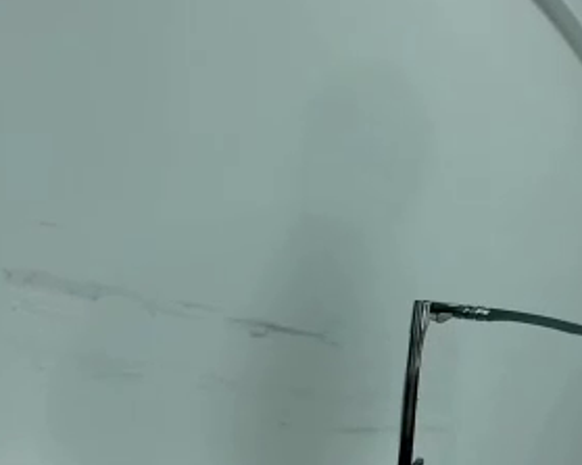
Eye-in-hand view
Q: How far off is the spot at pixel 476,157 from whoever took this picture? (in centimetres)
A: That's 57.3 cm.
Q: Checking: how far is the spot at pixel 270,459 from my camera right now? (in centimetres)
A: Maybe 41.6 cm.
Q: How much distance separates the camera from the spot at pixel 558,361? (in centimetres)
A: It's 60.7 cm away.
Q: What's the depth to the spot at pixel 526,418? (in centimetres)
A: It's about 56.0 cm away.
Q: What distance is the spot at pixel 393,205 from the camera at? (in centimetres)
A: The spot at pixel 393,205 sits about 51.3 cm away.
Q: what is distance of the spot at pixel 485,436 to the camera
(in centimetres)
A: Around 51.7 cm.
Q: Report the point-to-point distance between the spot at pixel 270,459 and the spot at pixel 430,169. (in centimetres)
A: They're about 56.5 cm apart.
